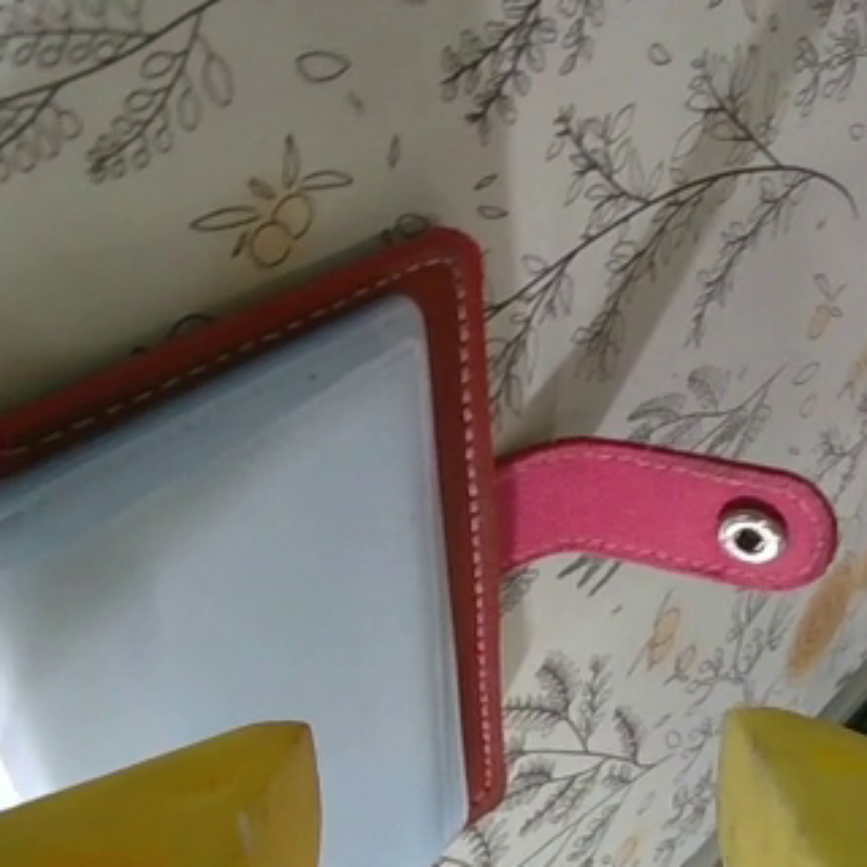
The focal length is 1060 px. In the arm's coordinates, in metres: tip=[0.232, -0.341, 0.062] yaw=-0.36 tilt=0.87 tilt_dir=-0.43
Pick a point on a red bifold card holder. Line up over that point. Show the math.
Red bifold card holder: at (264, 521)
Spot straight below the gripper: (264, 598)
Error right in the picture: about 0.002 m
Error up in the picture: about 0.009 m
Picture right, in the arm's axes = (cos(yaw), sin(yaw)) = (cos(-0.36), sin(-0.36)) = (0.936, -0.352)
Picture up, in the arm's axes = (-sin(yaw), cos(yaw)) = (0.352, 0.936)
Move = error right * picture right + error up * picture up = 0.002 * (0.936, -0.352) + 0.009 * (0.352, 0.936) = (0.005, 0.008) m
Target = tip + move = (0.232, -0.341) + (0.005, 0.008) = (0.237, -0.333) m
Length of the move = sqrt(0.005^2 + 0.008^2) = 0.009 m
Lined up to begin with (within 0.02 m)? 0.009 < 0.02, so yes
